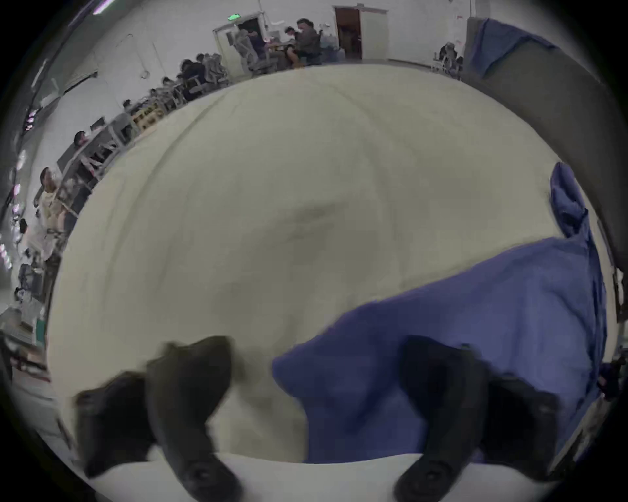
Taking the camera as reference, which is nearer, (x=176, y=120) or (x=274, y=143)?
(x=274, y=143)

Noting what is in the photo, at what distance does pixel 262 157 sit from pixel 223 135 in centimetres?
14.6

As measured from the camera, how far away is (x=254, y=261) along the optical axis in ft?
0.466

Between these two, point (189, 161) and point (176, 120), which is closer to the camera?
point (189, 161)

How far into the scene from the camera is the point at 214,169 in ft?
0.699

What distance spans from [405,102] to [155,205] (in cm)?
48.8

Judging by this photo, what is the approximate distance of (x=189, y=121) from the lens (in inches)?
15.27

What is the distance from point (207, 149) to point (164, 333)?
28.0 centimetres

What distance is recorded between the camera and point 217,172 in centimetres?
20.7

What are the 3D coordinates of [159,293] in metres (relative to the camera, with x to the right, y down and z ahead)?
(-0.150, 0.041, 0.137)

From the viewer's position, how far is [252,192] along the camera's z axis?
0.582ft

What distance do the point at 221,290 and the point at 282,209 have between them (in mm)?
87

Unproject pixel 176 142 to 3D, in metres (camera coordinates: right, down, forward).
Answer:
(-0.325, -0.257, 0.311)

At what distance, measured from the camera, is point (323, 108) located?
0.264 metres

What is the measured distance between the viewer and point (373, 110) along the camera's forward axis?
0.254 m

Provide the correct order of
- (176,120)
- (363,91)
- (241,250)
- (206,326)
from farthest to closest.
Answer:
(176,120), (363,91), (241,250), (206,326)

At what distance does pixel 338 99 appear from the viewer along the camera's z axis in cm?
28.3

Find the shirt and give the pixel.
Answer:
[475, 323]
